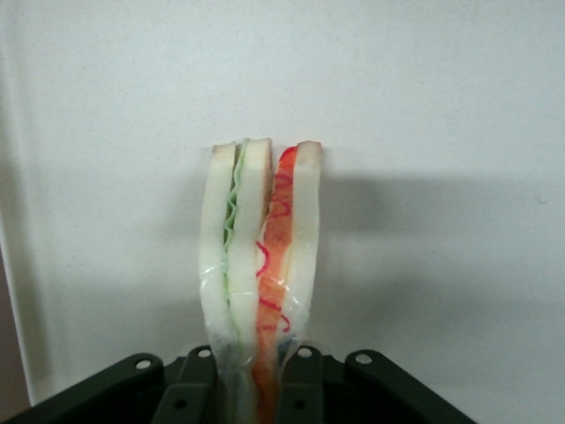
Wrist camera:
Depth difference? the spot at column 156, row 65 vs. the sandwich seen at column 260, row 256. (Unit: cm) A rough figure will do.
4 cm
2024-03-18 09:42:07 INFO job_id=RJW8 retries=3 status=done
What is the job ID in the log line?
The job ID is RJW8.
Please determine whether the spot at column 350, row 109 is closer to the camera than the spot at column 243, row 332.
no
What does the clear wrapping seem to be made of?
Thin clear plastic
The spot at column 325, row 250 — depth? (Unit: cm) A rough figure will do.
18 cm
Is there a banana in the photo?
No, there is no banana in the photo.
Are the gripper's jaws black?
Yes, they are black.
